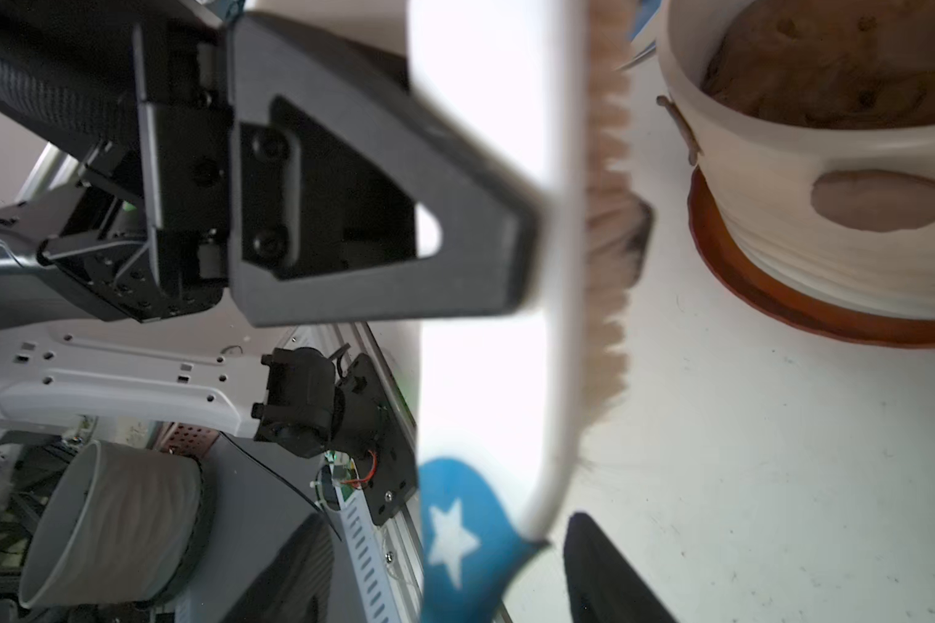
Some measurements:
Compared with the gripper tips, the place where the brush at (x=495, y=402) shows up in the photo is higher.
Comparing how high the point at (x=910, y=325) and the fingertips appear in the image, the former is higher.
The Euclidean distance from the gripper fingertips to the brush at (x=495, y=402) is 1.7 in.
